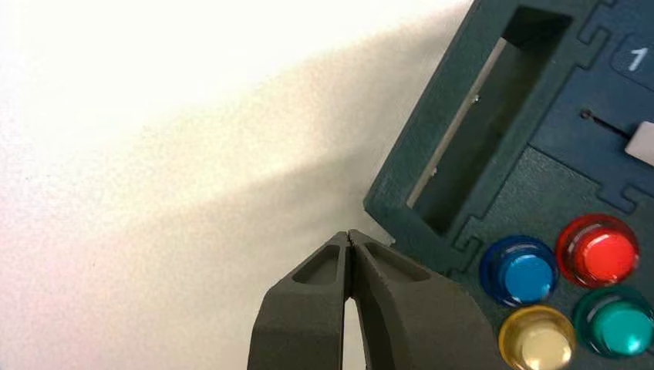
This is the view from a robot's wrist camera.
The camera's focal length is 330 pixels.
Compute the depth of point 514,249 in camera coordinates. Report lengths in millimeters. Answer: 141 mm
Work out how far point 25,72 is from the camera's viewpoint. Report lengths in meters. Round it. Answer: 0.23 m
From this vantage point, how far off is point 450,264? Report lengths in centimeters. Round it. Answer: 15 cm
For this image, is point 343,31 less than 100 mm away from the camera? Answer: nope
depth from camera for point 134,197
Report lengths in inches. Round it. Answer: 9 in
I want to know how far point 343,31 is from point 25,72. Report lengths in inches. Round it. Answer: 9 in
